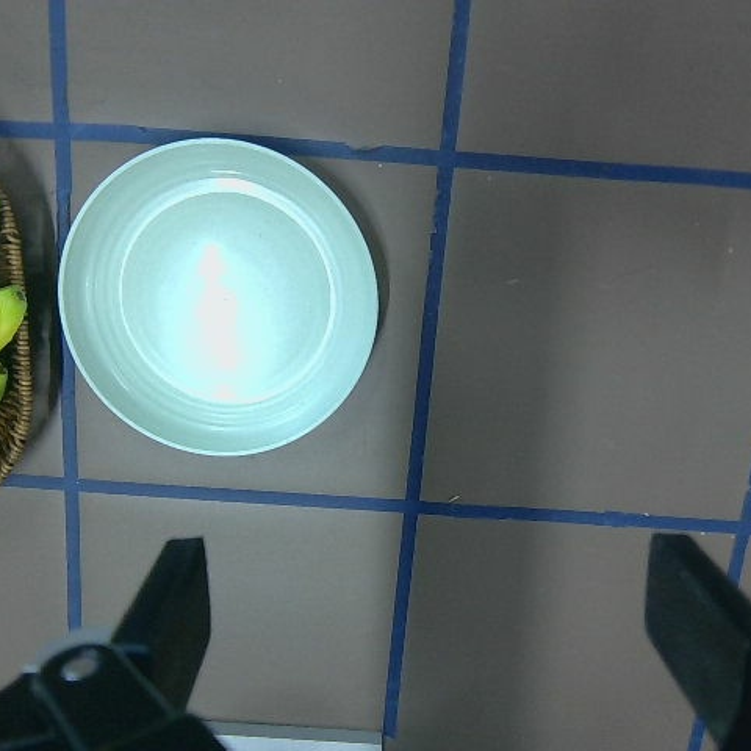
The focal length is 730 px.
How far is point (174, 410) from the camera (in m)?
0.482
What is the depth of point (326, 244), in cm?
45.7
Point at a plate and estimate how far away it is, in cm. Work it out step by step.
Pixel: (221, 296)
Edge pixels: (58, 297), (377, 297)
Span in pixels = 377 - 58 = 319 px
True span ≈ 19.7 cm
Distance from the camera = focal length * true span / span in pixels = 730 * 19.7 / 319 = 45.1 cm
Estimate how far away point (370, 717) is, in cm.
56.3
